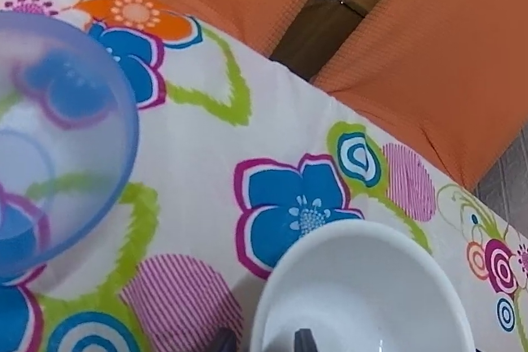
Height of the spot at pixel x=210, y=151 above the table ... 0.0 centimeters.
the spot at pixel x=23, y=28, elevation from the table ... 3.8 centimeters.
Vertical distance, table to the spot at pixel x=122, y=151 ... 4.1 centimeters.
